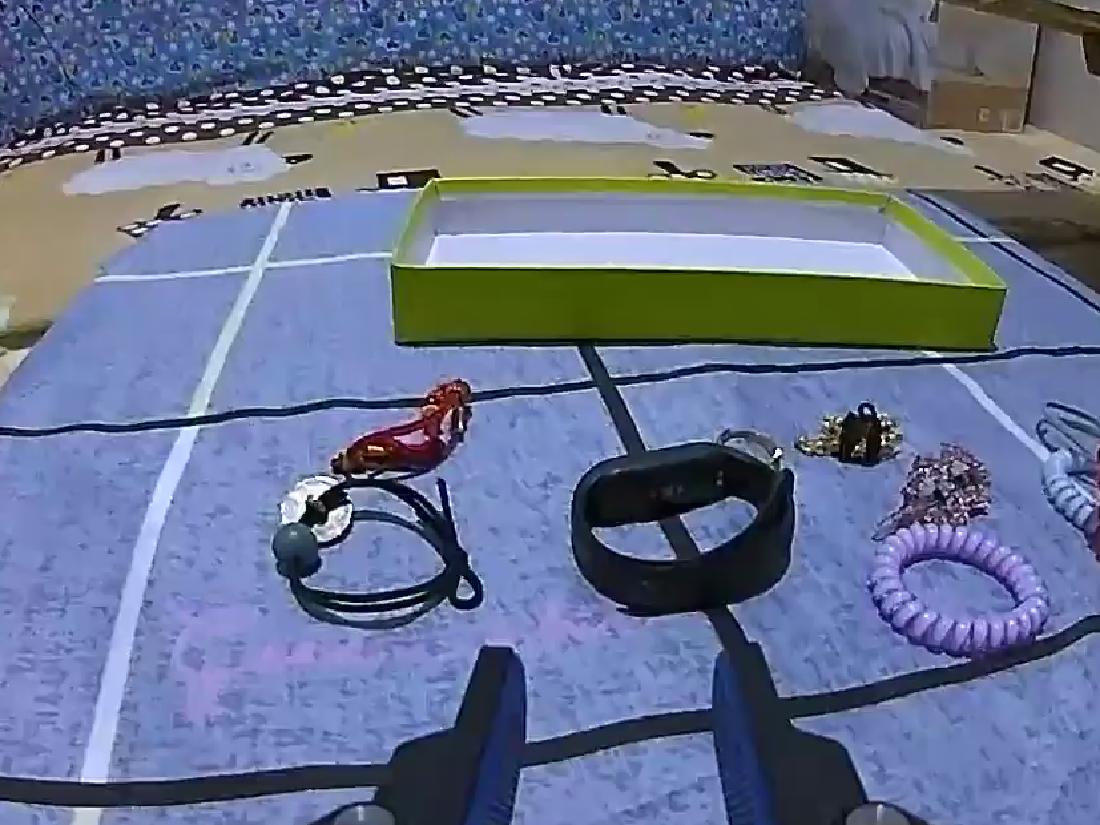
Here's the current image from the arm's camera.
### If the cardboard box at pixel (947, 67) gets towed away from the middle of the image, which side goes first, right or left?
right

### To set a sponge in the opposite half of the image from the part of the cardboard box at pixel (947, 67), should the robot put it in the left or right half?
left

